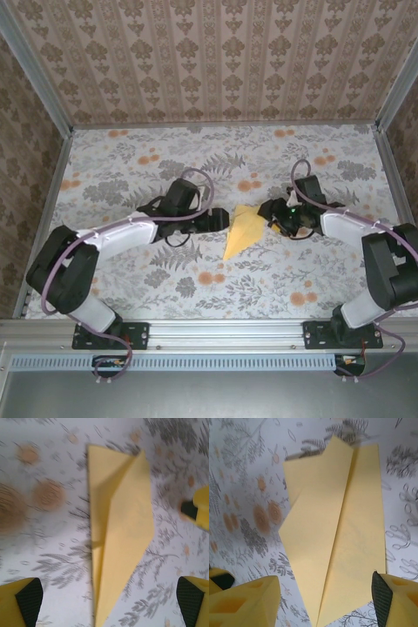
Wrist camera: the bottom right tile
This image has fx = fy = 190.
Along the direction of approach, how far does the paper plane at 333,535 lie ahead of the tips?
It's 0.065 metres.
